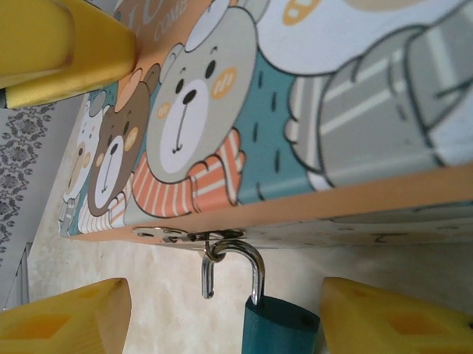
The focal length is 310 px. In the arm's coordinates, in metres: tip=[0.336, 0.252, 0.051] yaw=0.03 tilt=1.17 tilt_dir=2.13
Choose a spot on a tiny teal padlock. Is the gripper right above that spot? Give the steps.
Tiny teal padlock: pixel (280, 330)
Spot straight below the gripper: (263, 296)
Offset right in the image ≈ 0.006 m
Offset up in the image ≈ -0.010 m
Image right, in the arm's axes = (cos(yaw), sin(yaw)) = (cos(0.03), sin(0.03)) = (1.000, 0.030)
Image up, in the arm's axes = (-sin(yaw), cos(yaw)) = (-0.030, 1.000)
Move = offset right × image right + offset up × image up = 0.006 × (1.000, 0.030) + (-0.010) × (-0.030, 1.000) = (0.006, -0.010) m
Goal = tip + move = (0.336, 0.252) + (0.006, -0.010) = (0.342, 0.242) m
Length of the move = √(0.006² + (-0.010)²) = 0.012 m
Lined up (within 0.02 m)? 0.012 < 0.02, so yes
